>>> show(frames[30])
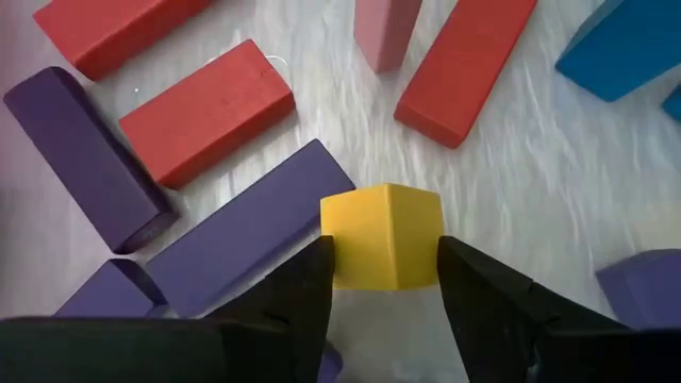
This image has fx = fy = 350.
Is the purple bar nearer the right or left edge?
left
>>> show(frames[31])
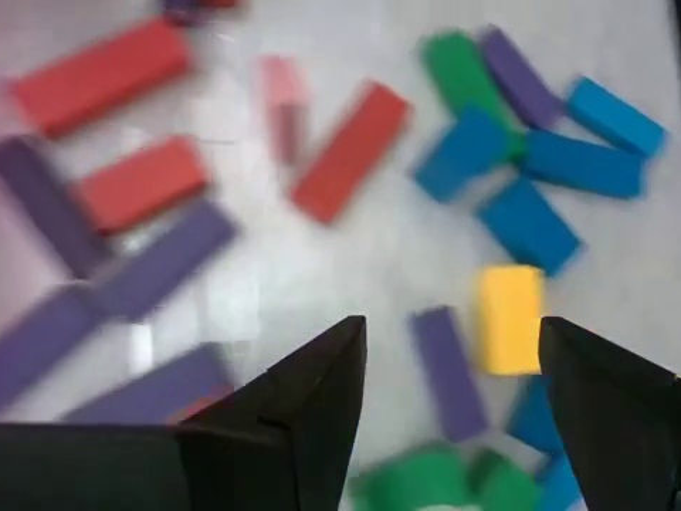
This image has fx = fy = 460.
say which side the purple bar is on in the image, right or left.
left
